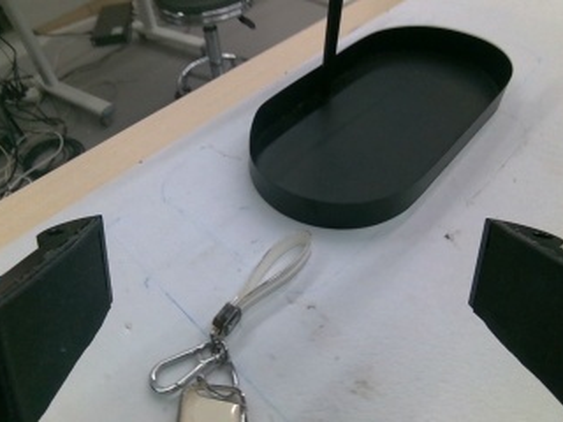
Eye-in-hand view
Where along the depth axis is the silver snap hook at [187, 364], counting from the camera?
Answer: Around 23.0 cm.
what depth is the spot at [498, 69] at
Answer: Approximately 39.5 cm.
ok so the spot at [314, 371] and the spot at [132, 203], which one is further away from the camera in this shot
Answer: The spot at [132, 203], it's more distant.
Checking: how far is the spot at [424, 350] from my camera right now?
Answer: 23.3 cm or so.
